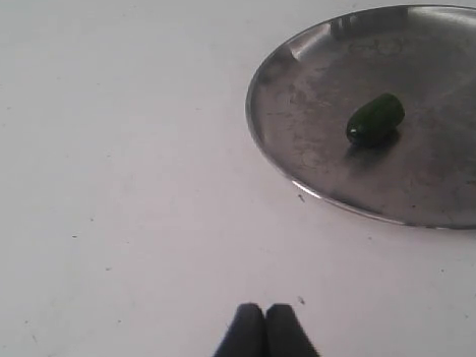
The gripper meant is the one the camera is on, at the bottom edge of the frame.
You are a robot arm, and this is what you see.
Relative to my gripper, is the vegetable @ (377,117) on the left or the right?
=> right
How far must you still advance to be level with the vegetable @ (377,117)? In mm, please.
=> ~221 mm
